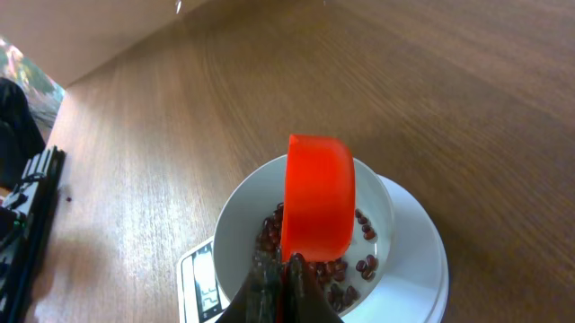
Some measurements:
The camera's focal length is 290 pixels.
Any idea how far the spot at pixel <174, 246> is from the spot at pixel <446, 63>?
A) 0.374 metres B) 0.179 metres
A
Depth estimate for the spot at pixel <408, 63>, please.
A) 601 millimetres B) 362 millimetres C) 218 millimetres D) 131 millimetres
B
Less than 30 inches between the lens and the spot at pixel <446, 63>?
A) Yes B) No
A
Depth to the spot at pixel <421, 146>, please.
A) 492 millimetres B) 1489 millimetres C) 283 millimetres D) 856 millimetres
C
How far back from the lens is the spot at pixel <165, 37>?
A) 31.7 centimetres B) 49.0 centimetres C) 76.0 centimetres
C
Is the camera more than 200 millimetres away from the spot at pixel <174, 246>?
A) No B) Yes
B
